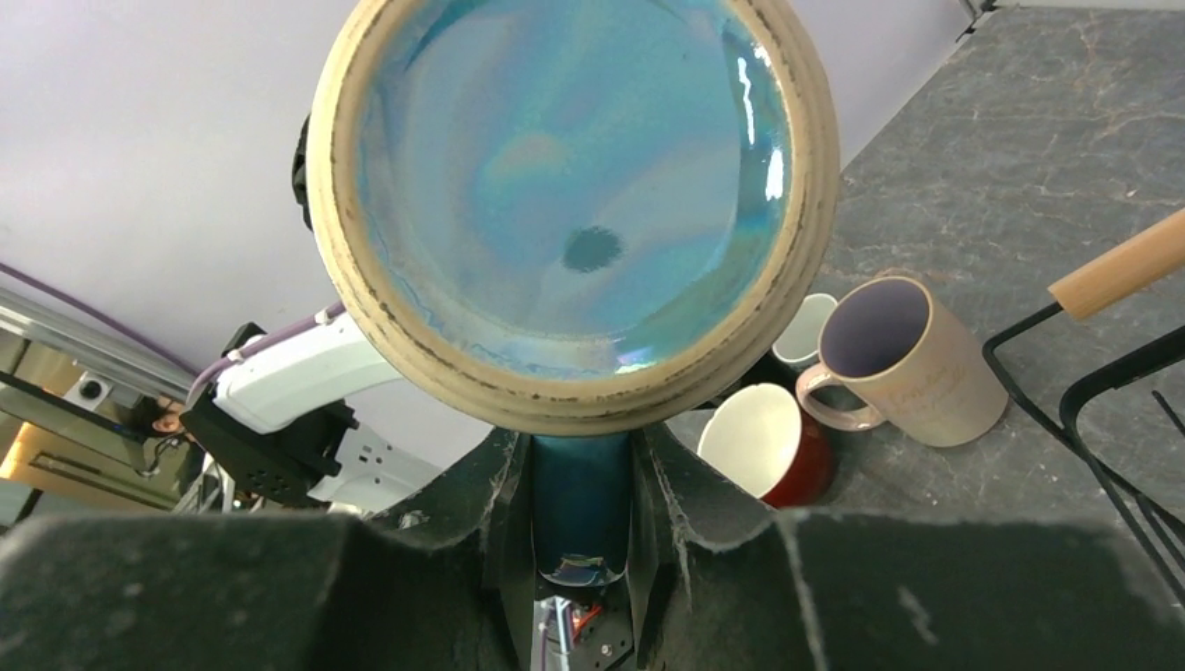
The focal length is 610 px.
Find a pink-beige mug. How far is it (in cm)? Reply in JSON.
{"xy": [915, 357], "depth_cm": 38.8}
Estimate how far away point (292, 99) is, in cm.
66.4
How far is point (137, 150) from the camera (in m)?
0.660
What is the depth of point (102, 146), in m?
0.652
